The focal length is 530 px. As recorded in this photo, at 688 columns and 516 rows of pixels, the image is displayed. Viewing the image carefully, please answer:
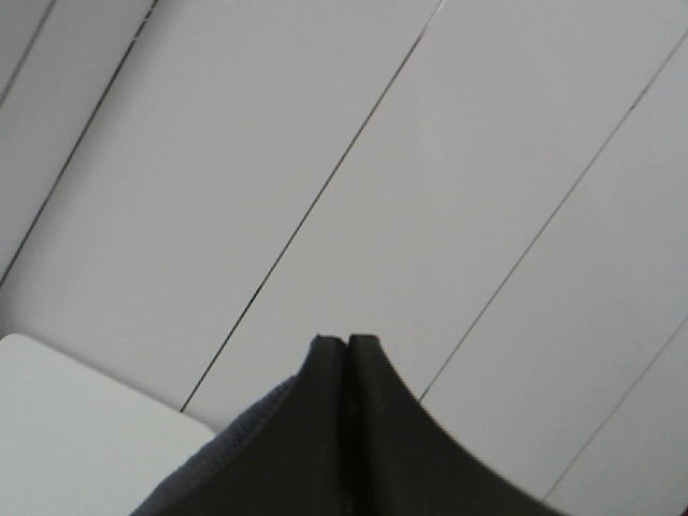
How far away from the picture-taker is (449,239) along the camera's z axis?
100.9cm

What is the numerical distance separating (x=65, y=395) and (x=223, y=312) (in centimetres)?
30.5

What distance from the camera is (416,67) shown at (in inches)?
35.26

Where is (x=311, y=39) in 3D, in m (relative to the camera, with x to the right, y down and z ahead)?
(-0.050, -0.314, 0.856)

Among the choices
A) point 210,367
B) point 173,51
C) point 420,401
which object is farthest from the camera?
point 420,401

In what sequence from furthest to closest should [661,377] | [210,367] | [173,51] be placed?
[661,377]
[210,367]
[173,51]

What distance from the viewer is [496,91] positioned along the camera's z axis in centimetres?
92.6

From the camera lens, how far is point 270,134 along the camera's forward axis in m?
0.891

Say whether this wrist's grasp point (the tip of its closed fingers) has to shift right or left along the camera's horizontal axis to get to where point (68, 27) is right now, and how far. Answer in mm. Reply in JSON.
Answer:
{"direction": "left", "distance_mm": 389}

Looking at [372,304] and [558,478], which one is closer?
[372,304]

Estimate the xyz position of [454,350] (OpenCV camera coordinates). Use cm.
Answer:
(22.9, 23.8, 108.5)

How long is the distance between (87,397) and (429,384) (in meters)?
0.657

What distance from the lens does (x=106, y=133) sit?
85.8 cm

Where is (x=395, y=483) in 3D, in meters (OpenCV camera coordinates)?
(0.006, 0.030, 0.065)

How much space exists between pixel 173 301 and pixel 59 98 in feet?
1.259

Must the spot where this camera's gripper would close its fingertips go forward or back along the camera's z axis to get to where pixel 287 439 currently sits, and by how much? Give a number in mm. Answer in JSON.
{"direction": "back", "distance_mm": 44}

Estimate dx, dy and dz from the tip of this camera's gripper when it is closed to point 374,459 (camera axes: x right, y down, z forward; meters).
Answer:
(0.005, -0.001, -0.048)

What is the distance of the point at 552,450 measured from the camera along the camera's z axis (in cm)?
120.4

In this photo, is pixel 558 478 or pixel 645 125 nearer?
pixel 645 125

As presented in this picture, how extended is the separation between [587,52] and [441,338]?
0.589m

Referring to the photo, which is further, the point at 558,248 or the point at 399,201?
the point at 558,248

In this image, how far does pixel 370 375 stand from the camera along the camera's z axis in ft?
0.316

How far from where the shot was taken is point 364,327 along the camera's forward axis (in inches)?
40.96

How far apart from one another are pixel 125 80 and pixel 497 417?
3.220 ft

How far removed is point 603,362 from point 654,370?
131mm

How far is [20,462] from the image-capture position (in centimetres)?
77.4

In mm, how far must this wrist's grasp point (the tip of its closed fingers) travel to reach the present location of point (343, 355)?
17
